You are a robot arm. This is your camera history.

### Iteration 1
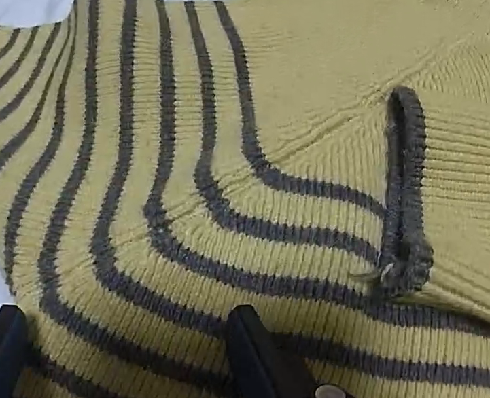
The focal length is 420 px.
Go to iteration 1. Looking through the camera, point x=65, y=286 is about 12 centimeters away.

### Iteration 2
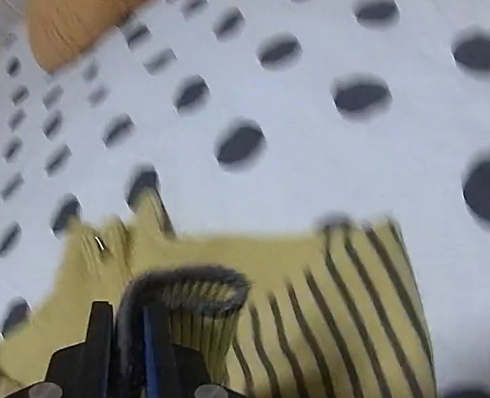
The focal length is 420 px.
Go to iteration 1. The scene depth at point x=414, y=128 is 15 centimeters.

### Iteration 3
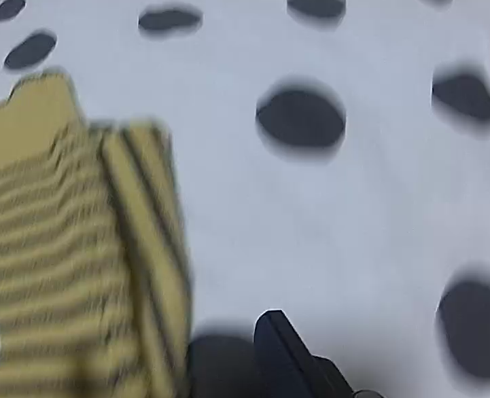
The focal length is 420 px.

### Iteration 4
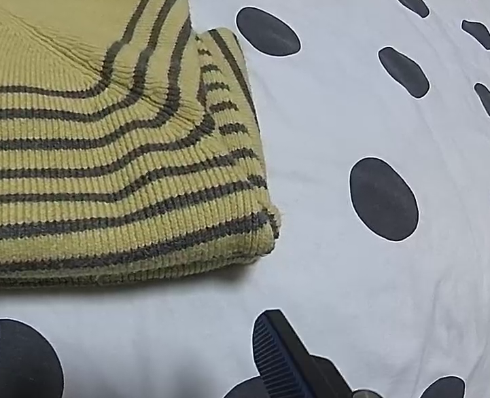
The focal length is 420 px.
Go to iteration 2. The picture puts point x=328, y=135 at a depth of 39 centimeters.
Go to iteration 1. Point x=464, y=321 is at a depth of 12 centimeters.
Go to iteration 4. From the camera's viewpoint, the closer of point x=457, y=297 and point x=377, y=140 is point x=457, y=297.
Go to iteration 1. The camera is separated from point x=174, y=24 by 18 centimeters.
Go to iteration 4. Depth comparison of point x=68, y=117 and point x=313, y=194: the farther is point x=313, y=194.
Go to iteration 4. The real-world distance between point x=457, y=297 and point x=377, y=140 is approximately 13 centimeters.
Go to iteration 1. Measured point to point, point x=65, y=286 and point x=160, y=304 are 3 centimeters apart.
